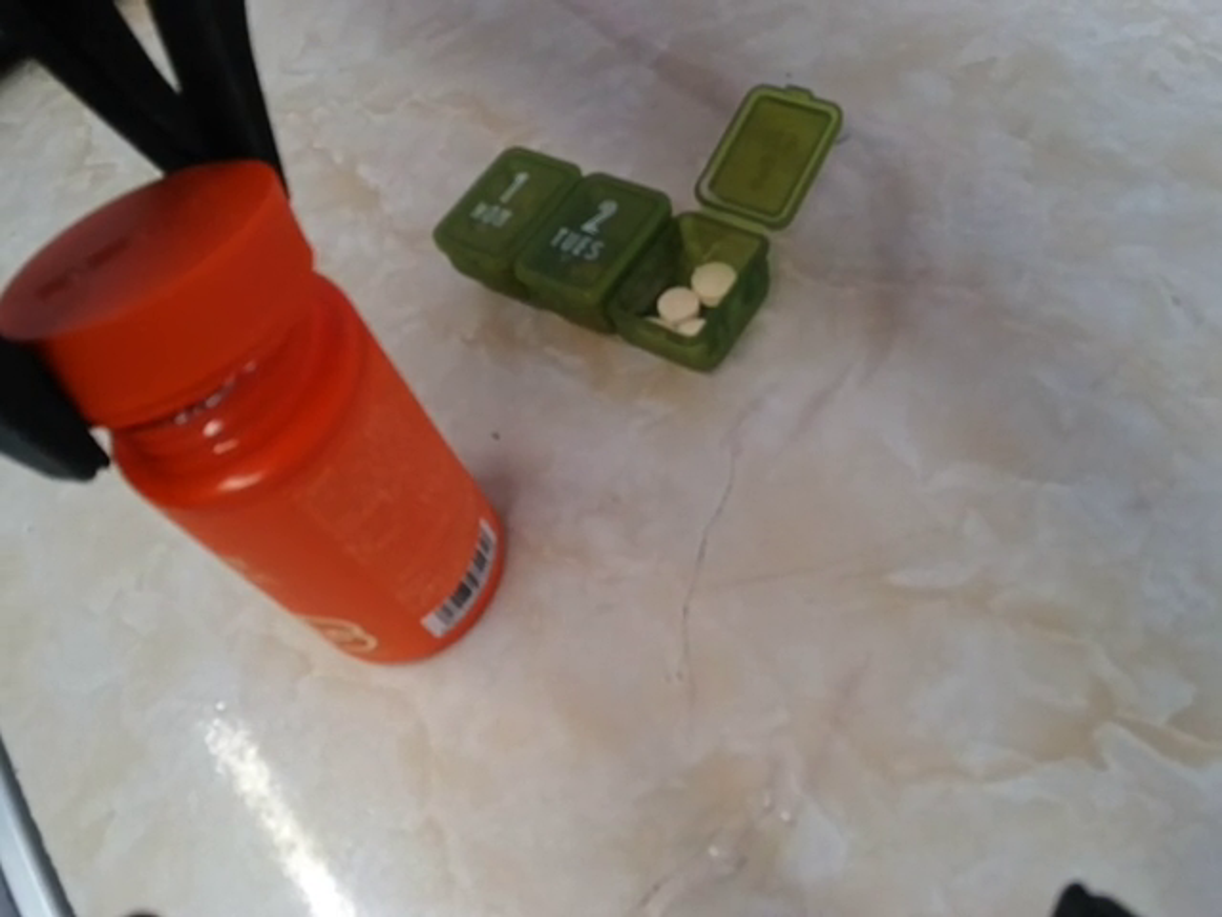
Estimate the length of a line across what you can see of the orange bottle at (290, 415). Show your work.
Actual size ≈ 4.9 cm
Endpoints: (155, 503), (385, 355)
Size in the image = sqrt((385 - 155)^2 + (503 - 355)^2) = 274 px
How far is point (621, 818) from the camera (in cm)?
19.9
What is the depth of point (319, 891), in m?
0.204
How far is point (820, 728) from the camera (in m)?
0.200
